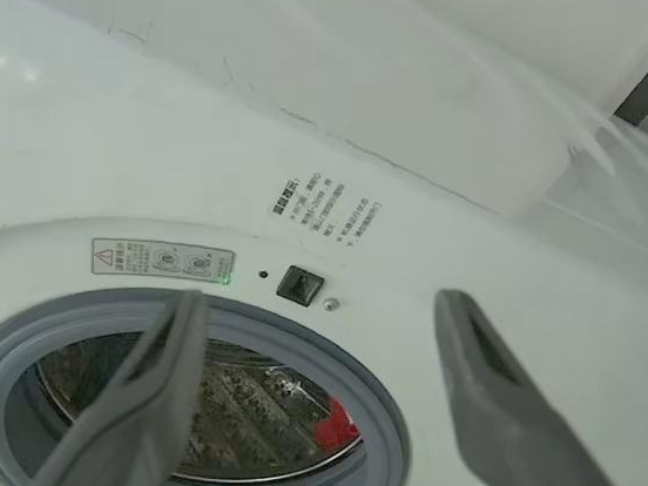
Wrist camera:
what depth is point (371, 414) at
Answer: 39.6 centimeters
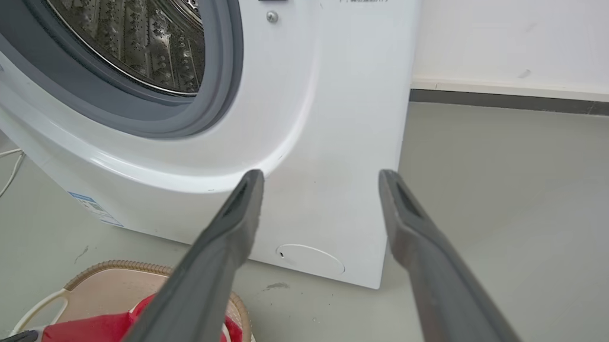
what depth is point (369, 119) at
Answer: 23.0 centimeters
